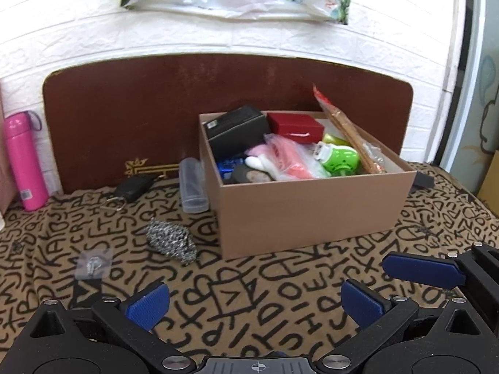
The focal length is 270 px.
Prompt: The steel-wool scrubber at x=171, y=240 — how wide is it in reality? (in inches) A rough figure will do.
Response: 2

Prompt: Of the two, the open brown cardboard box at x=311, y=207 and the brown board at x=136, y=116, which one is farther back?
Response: brown board

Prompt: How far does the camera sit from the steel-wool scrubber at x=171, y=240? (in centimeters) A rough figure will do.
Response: 34

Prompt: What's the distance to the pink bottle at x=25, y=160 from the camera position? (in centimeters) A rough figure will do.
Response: 38

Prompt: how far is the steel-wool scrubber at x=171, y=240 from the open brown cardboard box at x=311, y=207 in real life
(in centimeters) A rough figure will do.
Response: 19

